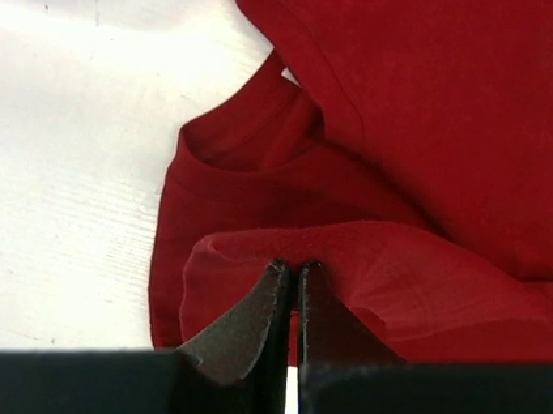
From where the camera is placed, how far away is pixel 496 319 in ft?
1.021

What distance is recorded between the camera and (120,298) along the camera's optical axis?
1.011ft

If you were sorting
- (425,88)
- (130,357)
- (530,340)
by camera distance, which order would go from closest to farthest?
(130,357), (425,88), (530,340)

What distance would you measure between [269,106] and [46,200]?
0.138 m

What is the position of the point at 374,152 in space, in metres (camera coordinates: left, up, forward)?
(-0.054, 0.030, 0.277)

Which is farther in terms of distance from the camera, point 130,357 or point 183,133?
point 183,133

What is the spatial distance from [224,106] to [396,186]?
10.6 centimetres

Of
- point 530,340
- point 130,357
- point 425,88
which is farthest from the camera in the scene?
point 530,340

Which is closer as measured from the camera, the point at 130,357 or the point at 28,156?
the point at 130,357

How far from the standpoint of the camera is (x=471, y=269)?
0.931 feet

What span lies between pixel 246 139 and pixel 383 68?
0.085 m

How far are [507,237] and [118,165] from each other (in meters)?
0.230

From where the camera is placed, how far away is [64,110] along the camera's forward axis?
289 millimetres

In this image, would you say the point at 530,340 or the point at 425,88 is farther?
the point at 530,340

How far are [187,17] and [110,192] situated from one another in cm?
10.6

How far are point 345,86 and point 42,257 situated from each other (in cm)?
19.9

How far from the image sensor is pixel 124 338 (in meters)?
0.313

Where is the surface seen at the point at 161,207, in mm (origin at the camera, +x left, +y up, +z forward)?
(64, 0, 293)

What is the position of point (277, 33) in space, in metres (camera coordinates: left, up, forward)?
(-0.001, 0.089, 0.262)

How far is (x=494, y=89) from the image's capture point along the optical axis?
0.280 m

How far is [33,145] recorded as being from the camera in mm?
293

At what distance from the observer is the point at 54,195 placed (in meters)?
0.298

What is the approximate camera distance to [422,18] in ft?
0.898
